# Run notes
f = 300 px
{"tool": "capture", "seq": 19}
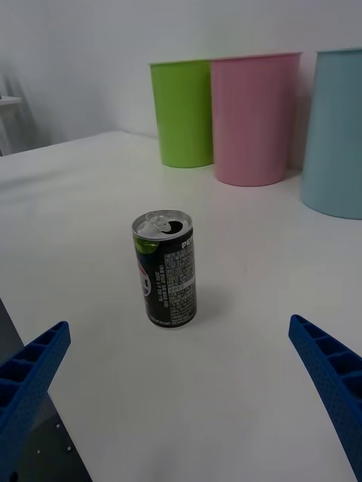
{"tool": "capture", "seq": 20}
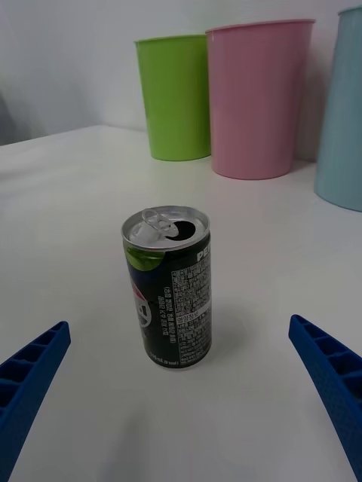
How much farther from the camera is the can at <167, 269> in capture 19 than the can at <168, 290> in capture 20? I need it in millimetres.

80mm

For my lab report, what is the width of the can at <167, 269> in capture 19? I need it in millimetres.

51mm

